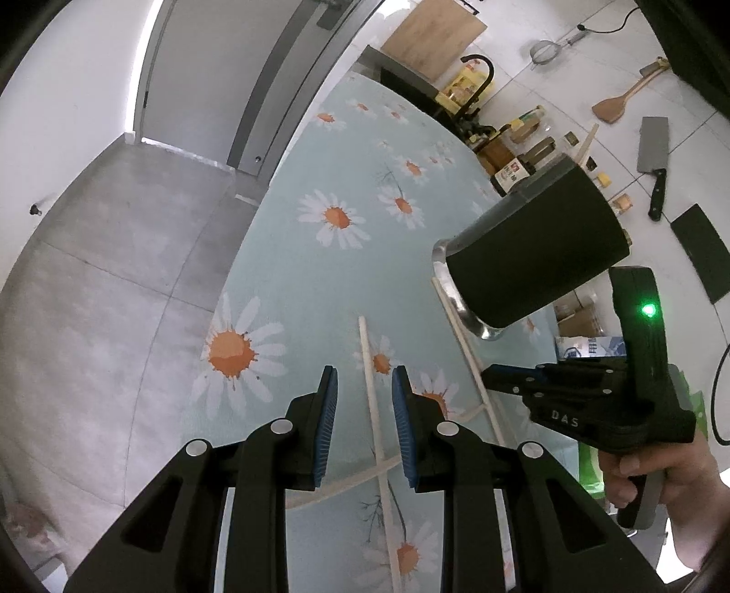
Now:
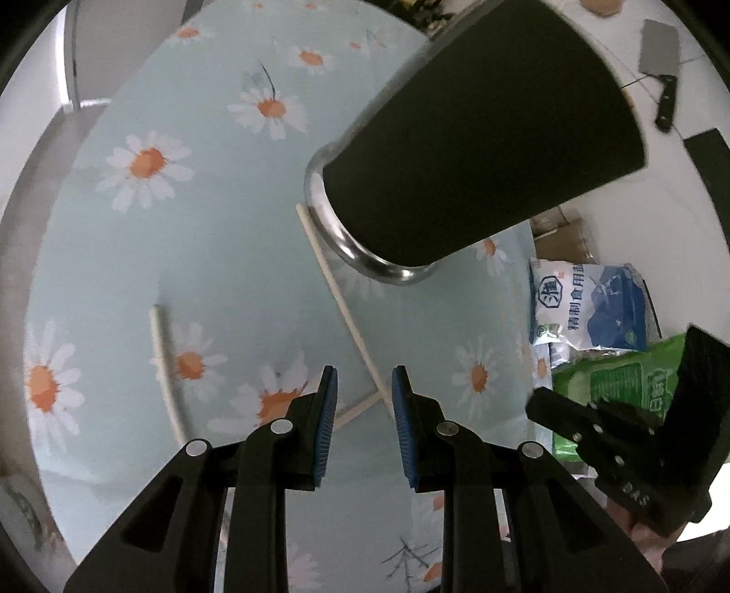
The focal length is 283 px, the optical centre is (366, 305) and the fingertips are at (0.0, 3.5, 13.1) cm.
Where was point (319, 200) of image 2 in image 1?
[444, 276]
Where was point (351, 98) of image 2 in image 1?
[443, 206]
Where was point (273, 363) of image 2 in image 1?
[428, 373]
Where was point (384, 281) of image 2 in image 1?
[478, 336]
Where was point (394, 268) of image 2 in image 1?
[483, 327]
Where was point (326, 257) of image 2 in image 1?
[453, 312]
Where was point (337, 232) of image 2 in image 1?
[456, 298]
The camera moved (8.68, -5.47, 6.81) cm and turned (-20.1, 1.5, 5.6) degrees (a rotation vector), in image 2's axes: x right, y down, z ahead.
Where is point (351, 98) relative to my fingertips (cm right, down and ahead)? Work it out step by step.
Same point in image 1: (443, 206)
Lens distortion: too large to triangulate
Depth by eye ≈ 20.8 cm
Right of the camera ≈ -1.3 cm
Down from the camera ≈ -19.0 cm
From the fingertips = (right, down, depth) − fingertips = (-1.3, -19.0, 20.8) − (0.0, 3.5, 13.1) = (-1.3, -22.5, 7.7) cm
Would closing now pinch that exact spot? no
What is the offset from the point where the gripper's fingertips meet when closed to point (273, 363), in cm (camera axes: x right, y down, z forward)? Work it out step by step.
Same point in image 1: (428, 373)
Lens distortion: small
Without the rotation = (428, 373) rotated by (20.1, -1.5, -5.6) degrees = (421, 267)
Shift in x = 421 − 273 = 148 px
Pixels from centre = 421 − 366 = 55 px
Depth = (focal length × move right − pixels from centre × move ahead) / shift = (283 × 8.68 − 55 × 6.81) / 148 = (2456.44 − 374.55) / 148 = 2081.89 / 148 = 14.1 cm
Right of the camera ≈ -4.9 cm
Down from the camera ≈ 3.0 cm
From the fingertips = (right, down, depth) − fingertips = (-4.9, 3.0, 14.1) − (0.0, 3.5, 13.1) = (-4.9, -0.5, 1.0) cm
Would closing now pinch that exact spot? maybe
